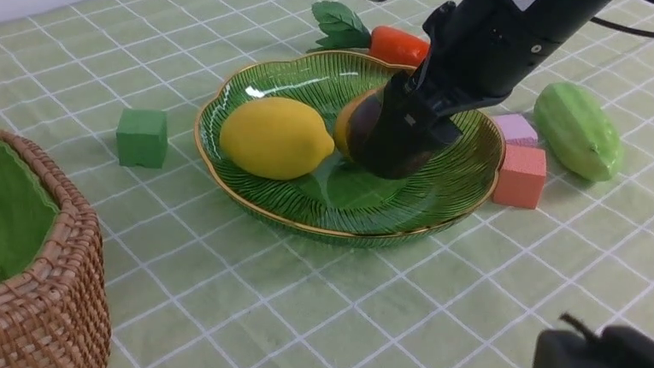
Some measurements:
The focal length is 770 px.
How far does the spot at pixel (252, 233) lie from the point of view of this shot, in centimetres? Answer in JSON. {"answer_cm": 59.3}
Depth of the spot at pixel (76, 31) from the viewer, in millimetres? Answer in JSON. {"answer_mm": 815}
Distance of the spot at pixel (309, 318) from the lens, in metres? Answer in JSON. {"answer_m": 0.533}
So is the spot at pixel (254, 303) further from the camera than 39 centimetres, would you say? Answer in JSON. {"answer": true}
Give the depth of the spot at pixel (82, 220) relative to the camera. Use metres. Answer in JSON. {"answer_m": 0.401}
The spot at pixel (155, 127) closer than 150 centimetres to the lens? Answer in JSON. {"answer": true}
